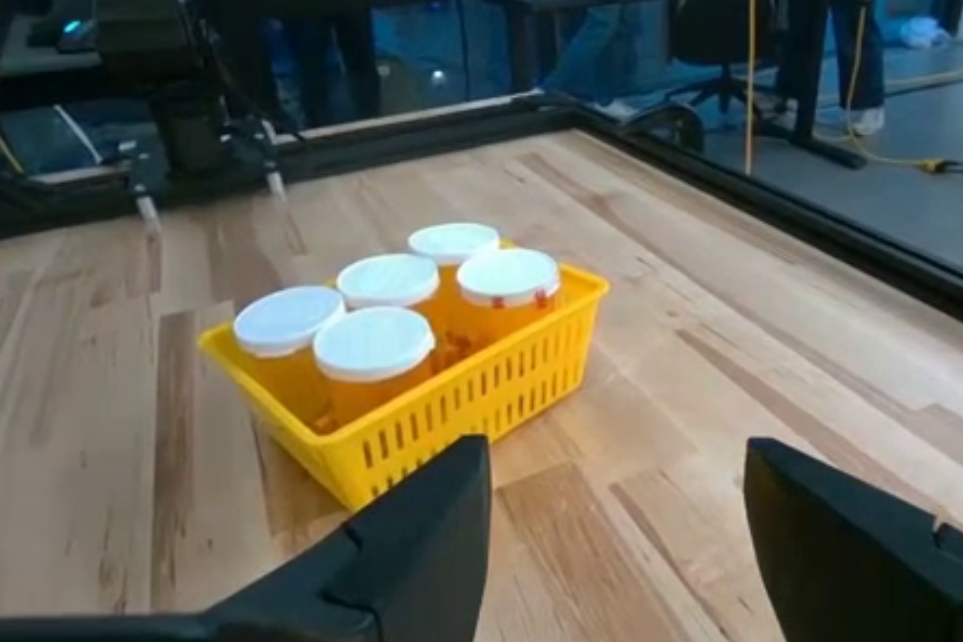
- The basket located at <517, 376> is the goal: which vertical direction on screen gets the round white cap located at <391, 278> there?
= down
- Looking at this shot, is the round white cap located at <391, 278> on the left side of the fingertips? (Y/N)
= Y
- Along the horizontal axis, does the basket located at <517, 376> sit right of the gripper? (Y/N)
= N
